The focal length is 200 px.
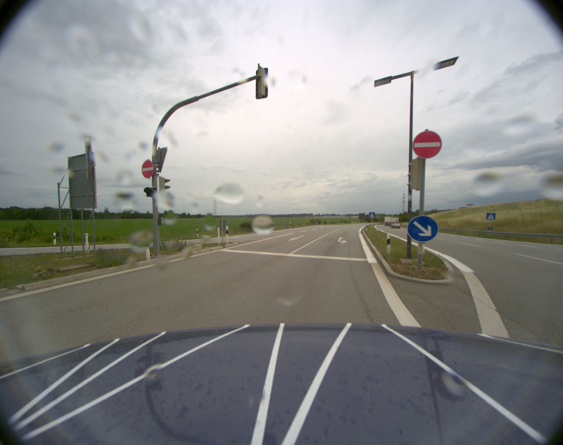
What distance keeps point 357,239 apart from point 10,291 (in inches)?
695

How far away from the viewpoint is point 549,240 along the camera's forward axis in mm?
16551

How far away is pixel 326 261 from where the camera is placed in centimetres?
818

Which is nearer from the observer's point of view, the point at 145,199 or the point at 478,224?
the point at 145,199

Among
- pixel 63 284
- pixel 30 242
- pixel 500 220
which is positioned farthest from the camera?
pixel 500 220

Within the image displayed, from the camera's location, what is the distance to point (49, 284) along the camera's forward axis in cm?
523

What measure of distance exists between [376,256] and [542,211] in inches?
1630

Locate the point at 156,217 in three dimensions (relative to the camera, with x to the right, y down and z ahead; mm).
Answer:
(-5365, -305, 8407)

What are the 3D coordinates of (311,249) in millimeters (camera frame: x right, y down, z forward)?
(1679, 1407, 11350)

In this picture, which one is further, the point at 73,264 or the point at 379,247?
the point at 379,247

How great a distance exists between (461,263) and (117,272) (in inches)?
489

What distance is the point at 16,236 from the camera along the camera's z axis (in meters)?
18.1

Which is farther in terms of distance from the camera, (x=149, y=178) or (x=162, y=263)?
(x=149, y=178)

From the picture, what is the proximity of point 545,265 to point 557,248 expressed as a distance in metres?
10.9

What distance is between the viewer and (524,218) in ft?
91.7

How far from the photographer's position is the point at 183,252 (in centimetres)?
988

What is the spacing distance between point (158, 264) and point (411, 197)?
32.5 feet

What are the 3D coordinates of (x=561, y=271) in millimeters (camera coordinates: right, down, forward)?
(9472, 1601, 6717)

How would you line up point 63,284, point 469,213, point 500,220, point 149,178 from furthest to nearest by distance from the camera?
point 469,213 > point 500,220 > point 149,178 > point 63,284

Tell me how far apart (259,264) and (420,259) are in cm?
649

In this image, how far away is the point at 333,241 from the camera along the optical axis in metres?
15.1

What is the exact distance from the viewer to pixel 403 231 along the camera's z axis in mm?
5633

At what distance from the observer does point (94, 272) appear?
20.2ft
